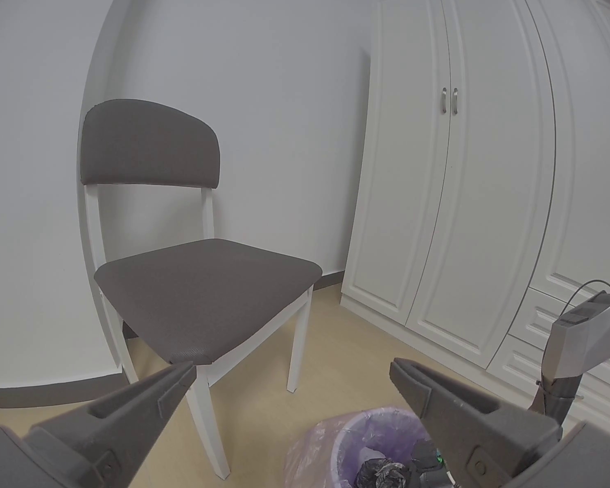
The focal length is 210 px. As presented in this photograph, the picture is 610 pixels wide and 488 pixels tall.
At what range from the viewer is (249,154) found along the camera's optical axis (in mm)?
828

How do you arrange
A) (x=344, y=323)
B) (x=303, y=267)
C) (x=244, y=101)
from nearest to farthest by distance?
(x=303, y=267), (x=244, y=101), (x=344, y=323)

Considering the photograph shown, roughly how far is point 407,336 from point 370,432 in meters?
0.699

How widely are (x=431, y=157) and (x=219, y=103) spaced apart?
2.767 ft

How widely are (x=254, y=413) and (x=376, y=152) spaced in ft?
3.674

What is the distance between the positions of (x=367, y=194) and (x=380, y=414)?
895 mm

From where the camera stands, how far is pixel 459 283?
704mm

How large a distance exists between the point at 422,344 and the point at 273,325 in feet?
2.675

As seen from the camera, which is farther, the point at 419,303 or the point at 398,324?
the point at 398,324

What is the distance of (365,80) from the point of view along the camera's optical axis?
1.152 metres

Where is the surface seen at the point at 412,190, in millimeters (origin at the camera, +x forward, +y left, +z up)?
(828, -447, 228)

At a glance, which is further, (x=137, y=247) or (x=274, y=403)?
(x=137, y=247)

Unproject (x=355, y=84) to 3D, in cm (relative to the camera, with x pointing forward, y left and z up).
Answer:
(110.6, -32.0, 96.8)

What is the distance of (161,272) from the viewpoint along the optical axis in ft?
1.075

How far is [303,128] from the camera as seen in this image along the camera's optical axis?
3.170 feet

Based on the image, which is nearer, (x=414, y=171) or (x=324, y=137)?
(x=414, y=171)

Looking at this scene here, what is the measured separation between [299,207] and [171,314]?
90.6 centimetres

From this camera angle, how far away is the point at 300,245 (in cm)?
114.7

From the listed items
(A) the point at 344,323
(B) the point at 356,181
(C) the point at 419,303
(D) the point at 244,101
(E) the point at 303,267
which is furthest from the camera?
(B) the point at 356,181

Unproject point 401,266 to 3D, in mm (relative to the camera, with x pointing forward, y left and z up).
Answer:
(894, -426, -95)

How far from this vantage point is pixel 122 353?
0.384m

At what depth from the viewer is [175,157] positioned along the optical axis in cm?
46.2

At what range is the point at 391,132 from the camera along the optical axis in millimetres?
860
